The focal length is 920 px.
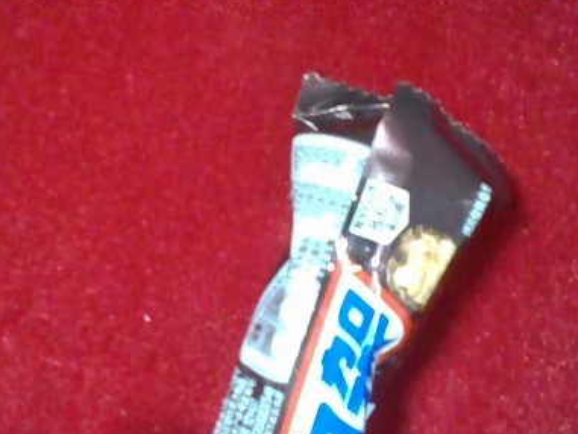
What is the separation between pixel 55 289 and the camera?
17.5cm

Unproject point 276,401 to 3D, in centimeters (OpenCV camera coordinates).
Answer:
(-0.2, 3.1, 15.6)

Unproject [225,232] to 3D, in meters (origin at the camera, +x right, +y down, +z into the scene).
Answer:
(-0.012, 0.003, 0.177)

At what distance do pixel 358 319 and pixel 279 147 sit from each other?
0.139 ft

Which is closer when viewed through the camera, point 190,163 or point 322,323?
point 322,323

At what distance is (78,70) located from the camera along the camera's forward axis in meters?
0.175

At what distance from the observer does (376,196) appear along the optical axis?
154 millimetres

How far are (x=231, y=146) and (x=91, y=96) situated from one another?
0.092 feet

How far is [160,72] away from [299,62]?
1.05 inches

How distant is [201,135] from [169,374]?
4.6 cm

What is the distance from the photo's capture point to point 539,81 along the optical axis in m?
0.181

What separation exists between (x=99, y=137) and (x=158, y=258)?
26mm

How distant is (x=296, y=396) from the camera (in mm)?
154

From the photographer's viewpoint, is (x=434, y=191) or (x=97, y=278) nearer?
(x=434, y=191)

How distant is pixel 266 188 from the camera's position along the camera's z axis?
177mm

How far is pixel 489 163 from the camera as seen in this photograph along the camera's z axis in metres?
0.162

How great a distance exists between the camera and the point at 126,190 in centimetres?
17.6

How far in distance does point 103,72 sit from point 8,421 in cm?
6.9

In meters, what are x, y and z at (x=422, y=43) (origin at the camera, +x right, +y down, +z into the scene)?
(0.026, -0.033, 0.179)

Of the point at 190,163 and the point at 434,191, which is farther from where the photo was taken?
the point at 190,163

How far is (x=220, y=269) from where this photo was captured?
177 mm
